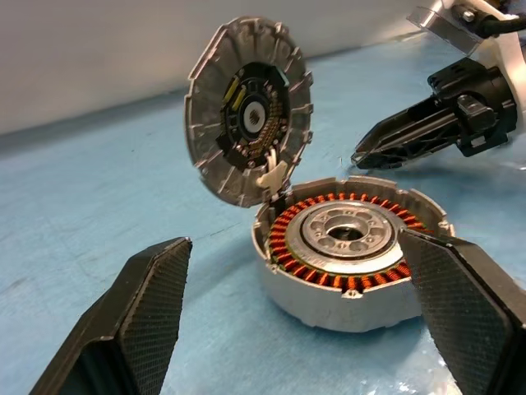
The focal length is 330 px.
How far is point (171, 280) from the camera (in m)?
0.088
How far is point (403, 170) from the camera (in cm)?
25.5
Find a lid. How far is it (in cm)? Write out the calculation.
Location: (247, 100)
Edges: (248, 17), (248, 206)
Span in the image = 206 - 17 = 189 px
True span ≈ 8.7 cm
Distance = focal length * true span / span in the image = 330 * 8.7 / 189 = 15.2 cm
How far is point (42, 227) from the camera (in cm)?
23.8
